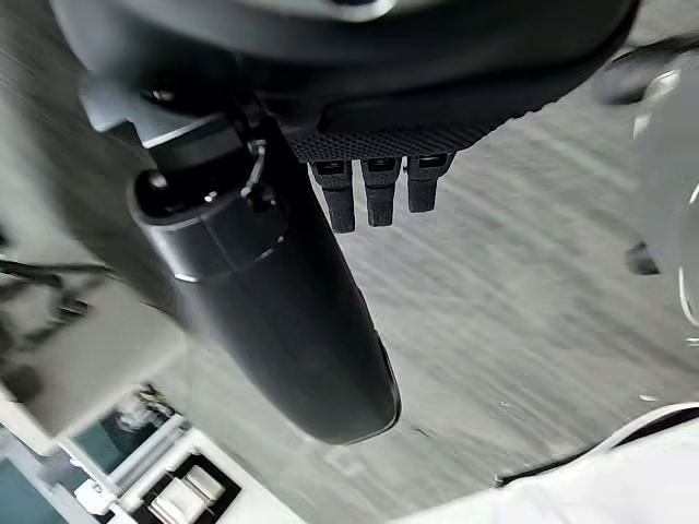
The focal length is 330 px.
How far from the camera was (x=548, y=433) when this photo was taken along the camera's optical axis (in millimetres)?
838

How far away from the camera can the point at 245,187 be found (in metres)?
0.057

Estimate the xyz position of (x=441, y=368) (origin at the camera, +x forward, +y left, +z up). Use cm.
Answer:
(93.4, -26.8, -27.3)

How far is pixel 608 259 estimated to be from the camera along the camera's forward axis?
597 millimetres

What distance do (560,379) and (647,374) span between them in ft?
0.502

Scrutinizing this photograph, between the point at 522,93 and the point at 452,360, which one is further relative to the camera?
the point at 452,360

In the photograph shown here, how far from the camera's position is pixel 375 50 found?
0.160 ft

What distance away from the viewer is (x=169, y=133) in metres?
0.053

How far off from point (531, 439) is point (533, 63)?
41.76 inches

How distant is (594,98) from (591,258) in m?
0.271

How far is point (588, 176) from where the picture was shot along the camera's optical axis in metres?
0.554

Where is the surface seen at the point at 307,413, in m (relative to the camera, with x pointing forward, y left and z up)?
(0.086, 0.010, -0.037)

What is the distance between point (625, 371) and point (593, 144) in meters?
0.468

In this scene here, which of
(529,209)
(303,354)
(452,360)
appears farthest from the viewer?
(452,360)

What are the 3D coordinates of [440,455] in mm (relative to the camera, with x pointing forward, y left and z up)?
(1153, -327, -641)

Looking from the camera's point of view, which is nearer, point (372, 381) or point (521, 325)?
point (372, 381)

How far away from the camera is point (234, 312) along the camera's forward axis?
66mm

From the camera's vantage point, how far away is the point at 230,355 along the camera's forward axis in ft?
0.251

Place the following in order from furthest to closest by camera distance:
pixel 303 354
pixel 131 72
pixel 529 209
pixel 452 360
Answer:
pixel 452 360 > pixel 529 209 > pixel 303 354 > pixel 131 72

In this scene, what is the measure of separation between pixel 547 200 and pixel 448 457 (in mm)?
933

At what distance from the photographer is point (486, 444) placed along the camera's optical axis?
3.243ft

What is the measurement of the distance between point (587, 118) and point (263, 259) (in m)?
0.651

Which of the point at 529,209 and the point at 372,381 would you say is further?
the point at 529,209
